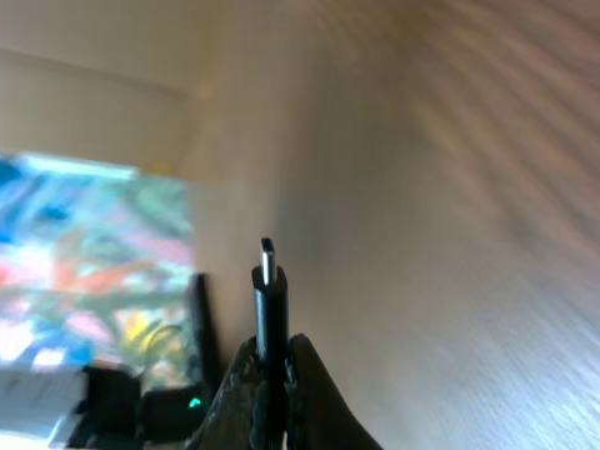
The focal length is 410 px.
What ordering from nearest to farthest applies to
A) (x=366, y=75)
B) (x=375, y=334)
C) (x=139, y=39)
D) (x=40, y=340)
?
(x=375, y=334) → (x=366, y=75) → (x=139, y=39) → (x=40, y=340)

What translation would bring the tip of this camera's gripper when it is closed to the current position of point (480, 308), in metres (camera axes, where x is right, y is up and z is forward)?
(0.088, -0.002, 0.092)

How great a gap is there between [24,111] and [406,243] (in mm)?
780

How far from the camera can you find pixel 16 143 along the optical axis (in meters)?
0.745

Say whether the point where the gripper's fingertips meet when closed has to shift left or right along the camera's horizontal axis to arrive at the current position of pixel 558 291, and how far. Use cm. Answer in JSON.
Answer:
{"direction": "right", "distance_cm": 10.4}

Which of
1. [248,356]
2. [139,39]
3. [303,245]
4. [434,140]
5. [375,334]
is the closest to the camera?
[248,356]

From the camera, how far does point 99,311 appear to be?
3.687ft

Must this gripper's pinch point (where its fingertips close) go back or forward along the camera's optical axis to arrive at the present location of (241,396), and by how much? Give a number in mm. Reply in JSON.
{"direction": "back", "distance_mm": 25}

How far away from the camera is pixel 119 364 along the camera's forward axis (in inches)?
51.88

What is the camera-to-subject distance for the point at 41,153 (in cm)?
77.3

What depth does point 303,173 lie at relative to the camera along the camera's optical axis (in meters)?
0.360

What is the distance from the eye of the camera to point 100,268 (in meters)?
1.016

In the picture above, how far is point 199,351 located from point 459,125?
0.427m

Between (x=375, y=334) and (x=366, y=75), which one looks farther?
(x=366, y=75)

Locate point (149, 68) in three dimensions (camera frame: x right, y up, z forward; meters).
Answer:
(-0.280, 0.291, 0.727)

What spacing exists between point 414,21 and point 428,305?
0.546 ft

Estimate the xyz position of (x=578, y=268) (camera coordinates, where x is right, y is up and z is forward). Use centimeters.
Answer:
(9.9, -1.5, 15.4)

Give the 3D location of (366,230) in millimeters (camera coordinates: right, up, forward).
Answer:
(43, -4, 268)

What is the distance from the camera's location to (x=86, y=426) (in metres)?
0.392

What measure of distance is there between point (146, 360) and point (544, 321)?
55.20 inches

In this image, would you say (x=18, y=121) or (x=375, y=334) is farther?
(x=18, y=121)

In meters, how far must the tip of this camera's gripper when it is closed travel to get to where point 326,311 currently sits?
0.211

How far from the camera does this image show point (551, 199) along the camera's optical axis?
0.164 m

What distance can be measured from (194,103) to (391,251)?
2.187ft

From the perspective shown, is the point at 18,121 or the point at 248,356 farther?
the point at 18,121

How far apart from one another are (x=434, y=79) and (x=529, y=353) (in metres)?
0.144

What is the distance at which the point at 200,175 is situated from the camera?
0.746 metres
